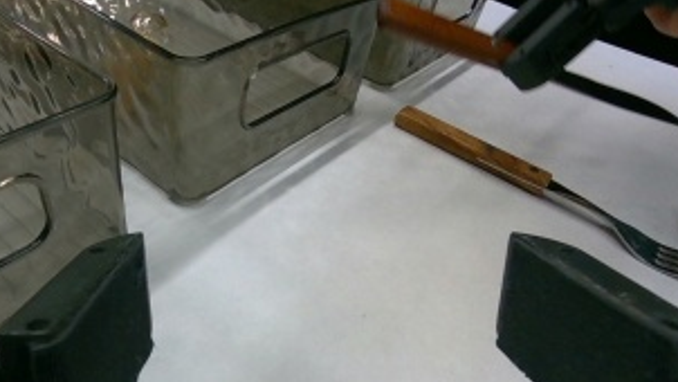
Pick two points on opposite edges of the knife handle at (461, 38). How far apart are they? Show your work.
Physical size ≈ 6.7 cm
Edge pixels: (381, 9), (508, 55)
Size in the image = √((508 - 381)² + (55 - 9)²) = 135 px
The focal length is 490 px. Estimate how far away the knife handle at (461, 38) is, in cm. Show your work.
Depth = focal length × physical size / size in the image = 490 × 6.7 / 135 = 24.3 cm
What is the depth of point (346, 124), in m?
0.31
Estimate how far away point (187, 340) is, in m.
0.19
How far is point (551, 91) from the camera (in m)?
0.39
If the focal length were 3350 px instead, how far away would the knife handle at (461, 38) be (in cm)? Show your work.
Depth = focal length × physical size / size in the image = 3350 × 6.7 / 135 = 166.3 cm
